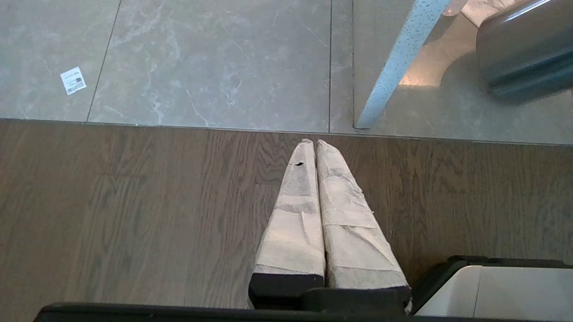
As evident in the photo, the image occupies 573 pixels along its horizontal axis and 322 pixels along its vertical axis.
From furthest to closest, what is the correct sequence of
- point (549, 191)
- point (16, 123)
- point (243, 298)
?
point (16, 123) → point (549, 191) → point (243, 298)

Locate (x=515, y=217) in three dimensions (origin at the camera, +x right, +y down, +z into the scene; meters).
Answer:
(0.538, 0.120, 0.677)

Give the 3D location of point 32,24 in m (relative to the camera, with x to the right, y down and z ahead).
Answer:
(-0.746, -0.417, 0.853)

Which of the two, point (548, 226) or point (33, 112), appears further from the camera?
point (33, 112)

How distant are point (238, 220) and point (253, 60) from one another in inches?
17.34

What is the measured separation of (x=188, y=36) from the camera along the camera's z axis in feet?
2.739

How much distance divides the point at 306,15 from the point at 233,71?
0.905 ft

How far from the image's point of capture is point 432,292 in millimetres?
414

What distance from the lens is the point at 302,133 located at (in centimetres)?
74.4

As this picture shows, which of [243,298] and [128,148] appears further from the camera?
[128,148]

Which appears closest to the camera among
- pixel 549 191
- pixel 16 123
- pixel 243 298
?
pixel 243 298

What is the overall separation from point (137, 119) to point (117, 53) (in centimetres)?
22.4

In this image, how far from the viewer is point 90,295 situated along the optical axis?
647mm

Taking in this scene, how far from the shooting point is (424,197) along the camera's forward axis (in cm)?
69.5

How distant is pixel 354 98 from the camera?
2.497ft

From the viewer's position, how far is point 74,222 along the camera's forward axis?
0.691 metres

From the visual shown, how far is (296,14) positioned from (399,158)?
0.512 metres

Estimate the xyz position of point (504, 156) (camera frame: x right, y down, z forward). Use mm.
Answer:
(542, -23, 716)

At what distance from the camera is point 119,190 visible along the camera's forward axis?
0.709 metres

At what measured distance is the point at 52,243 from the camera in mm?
680

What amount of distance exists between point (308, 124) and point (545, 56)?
1.696ft

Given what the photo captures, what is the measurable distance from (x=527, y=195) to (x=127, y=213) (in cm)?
95.7

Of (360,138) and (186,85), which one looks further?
(186,85)
